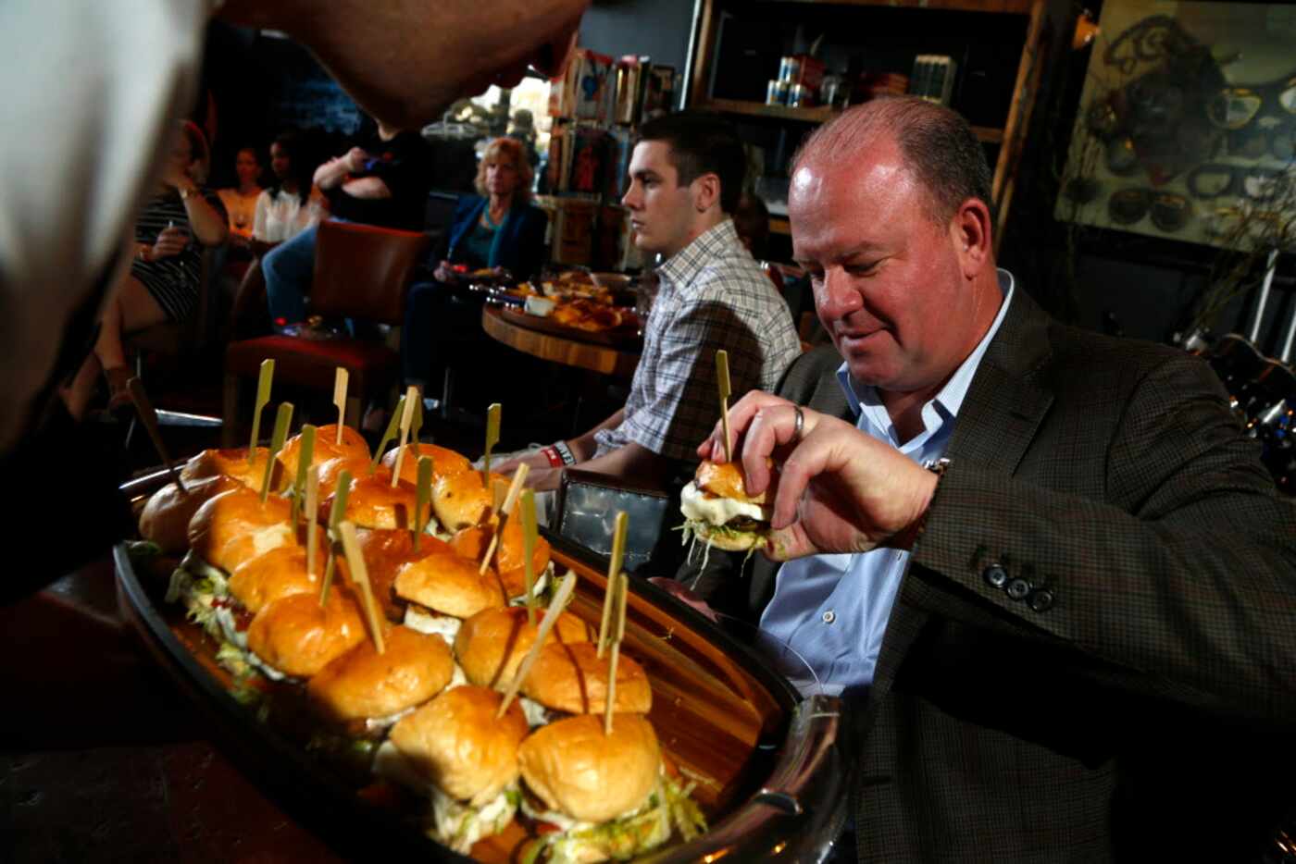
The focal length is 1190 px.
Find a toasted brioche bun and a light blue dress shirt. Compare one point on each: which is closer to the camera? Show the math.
Toasted brioche bun: at (382, 676), depth: about 59.0 cm
Light blue dress shirt: at (862, 581), depth: about 81.7 cm
Compare the depths: 59.0 < 81.7
Closer: toasted brioche bun
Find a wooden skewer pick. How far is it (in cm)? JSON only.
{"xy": [615, 654], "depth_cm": 56.7}
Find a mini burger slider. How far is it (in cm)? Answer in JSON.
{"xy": [585, 680], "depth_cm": 60.1}
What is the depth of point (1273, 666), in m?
0.580
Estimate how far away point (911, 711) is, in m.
0.710
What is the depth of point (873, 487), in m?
0.640
